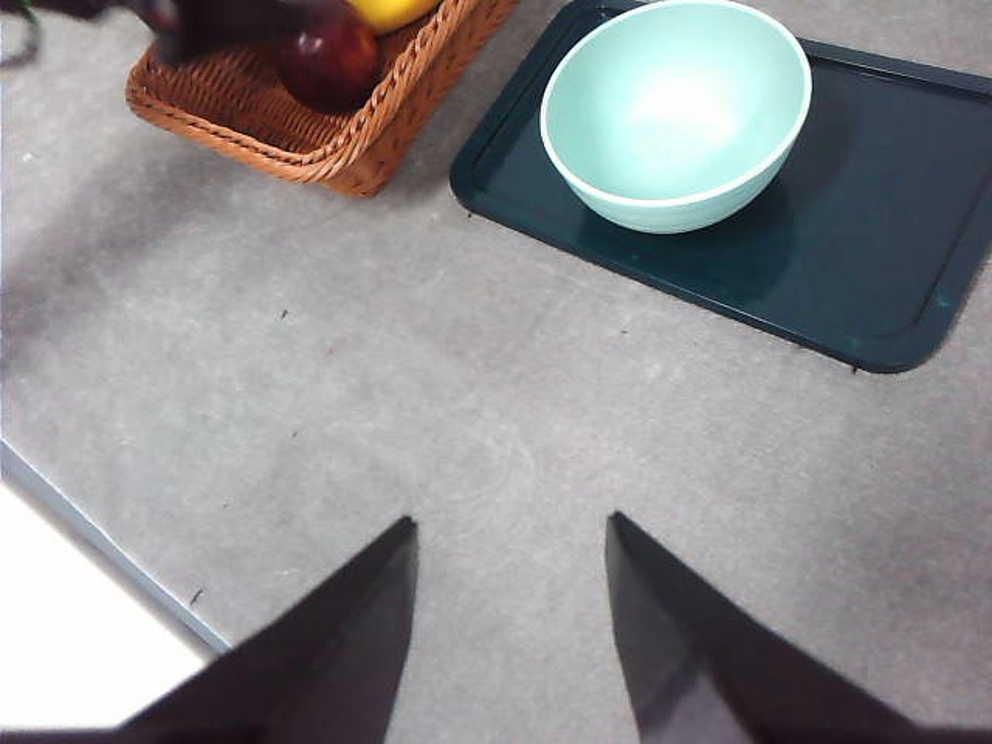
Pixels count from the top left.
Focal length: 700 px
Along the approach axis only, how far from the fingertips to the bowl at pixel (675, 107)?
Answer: 29.5 centimeters.
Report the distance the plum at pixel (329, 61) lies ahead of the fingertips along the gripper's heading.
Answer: 34.3 centimeters.
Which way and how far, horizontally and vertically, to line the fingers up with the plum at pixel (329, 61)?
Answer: Left: 10.4 centimeters; up: 9.2 centimeters.
